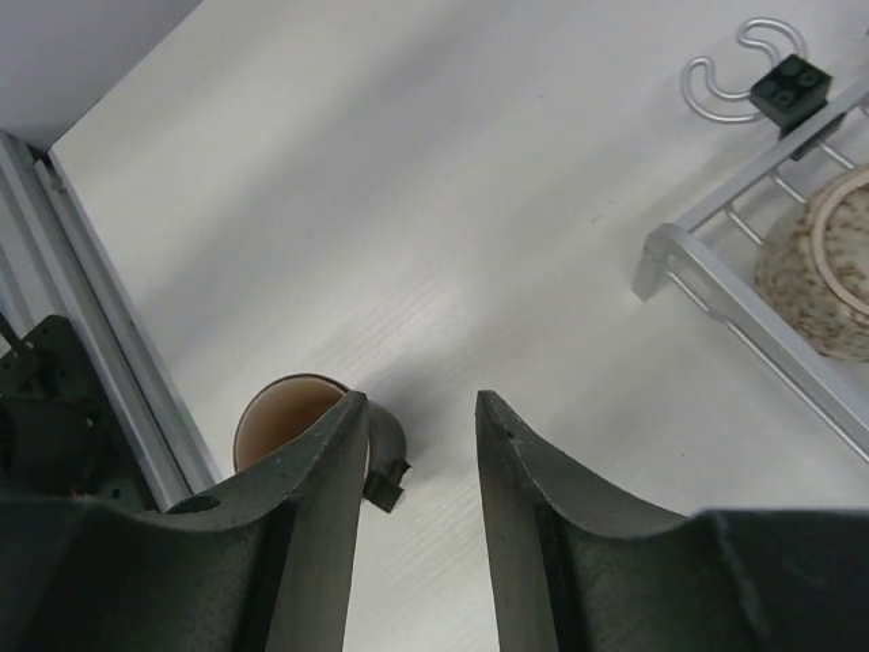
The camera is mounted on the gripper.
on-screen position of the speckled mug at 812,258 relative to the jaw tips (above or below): Above.
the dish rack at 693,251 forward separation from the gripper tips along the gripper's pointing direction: 0.06m.
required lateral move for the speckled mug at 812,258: Right.
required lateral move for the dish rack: Right.
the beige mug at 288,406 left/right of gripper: Left.
